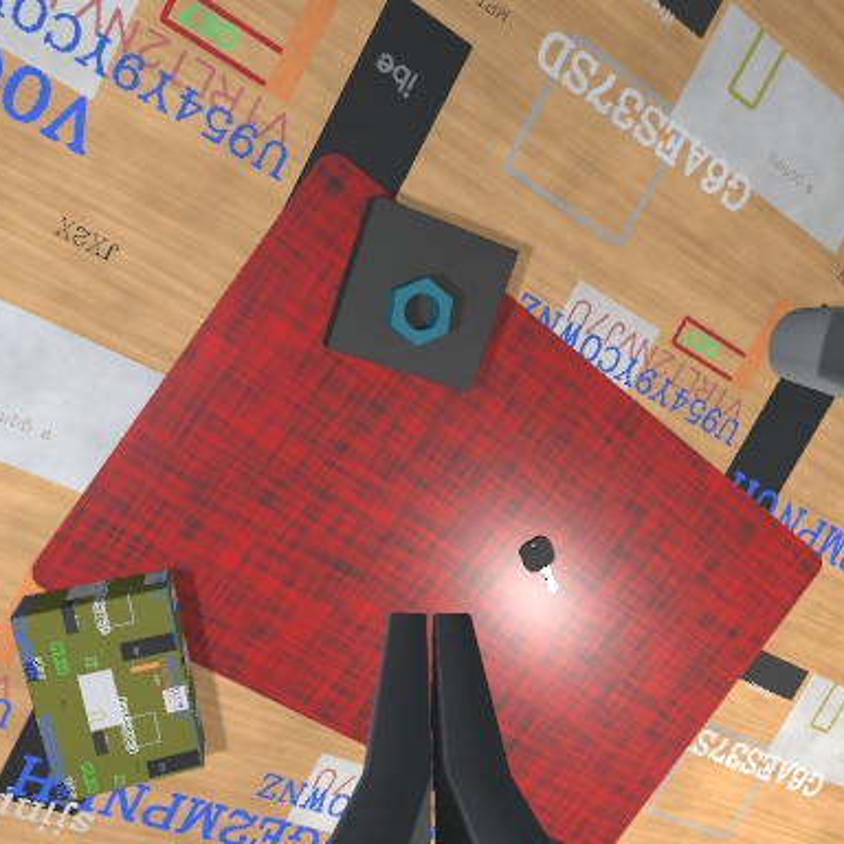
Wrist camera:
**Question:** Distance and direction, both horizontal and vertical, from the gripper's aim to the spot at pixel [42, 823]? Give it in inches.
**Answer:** left: 9.0in, down: 11.8in

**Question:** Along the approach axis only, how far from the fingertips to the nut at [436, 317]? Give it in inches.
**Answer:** 11.4in

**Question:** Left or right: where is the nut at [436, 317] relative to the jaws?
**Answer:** right

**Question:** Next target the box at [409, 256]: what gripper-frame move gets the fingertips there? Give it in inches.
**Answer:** left: 0.1in, up: 1.3in, forward: 11.8in

